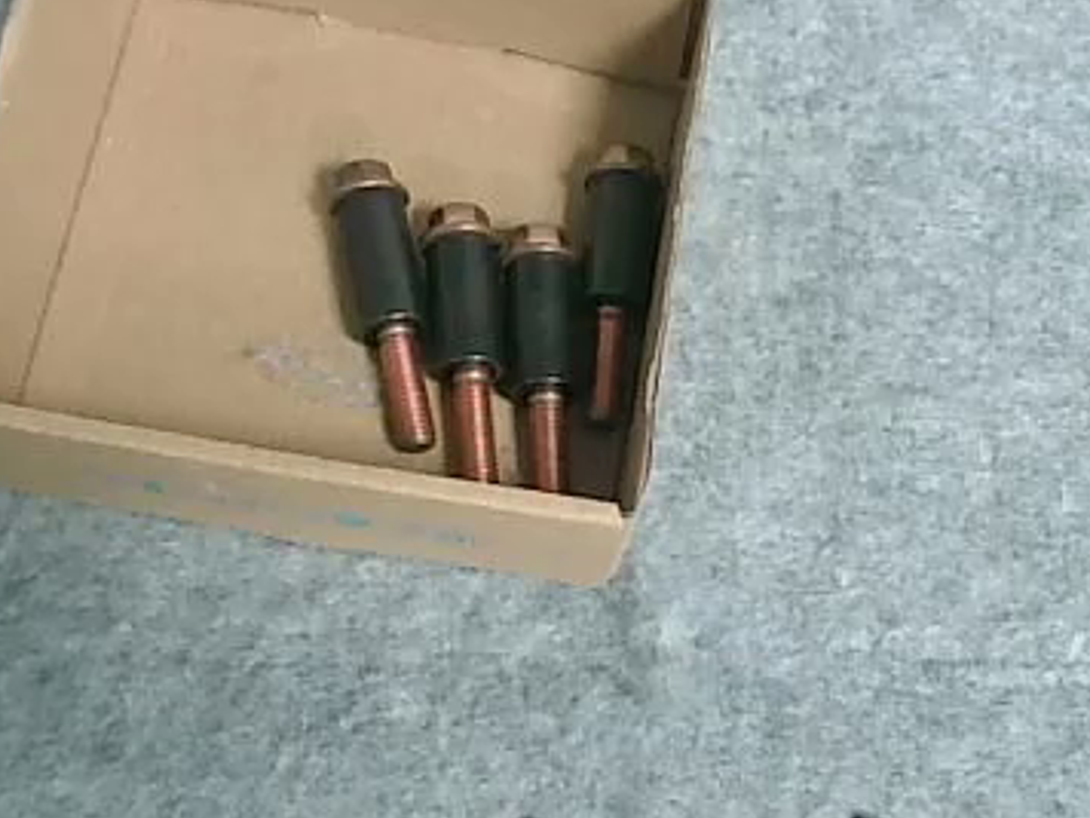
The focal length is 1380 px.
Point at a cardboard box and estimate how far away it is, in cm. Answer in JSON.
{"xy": [136, 341], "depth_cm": 34.4}
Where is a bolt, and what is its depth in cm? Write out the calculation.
Location: (365, 197)
Endpoints: (361, 159), (417, 451)
Size in the image = sqrt((417 - 361)^2 + (451 - 159)^2) = 297 px
Real size: about 7.6 cm
Distance = focal length * real size / size in the image = 1380 * 7.6 / 297 = 35.3 cm
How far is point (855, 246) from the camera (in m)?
0.376
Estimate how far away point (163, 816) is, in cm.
31.4
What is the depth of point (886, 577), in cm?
35.0
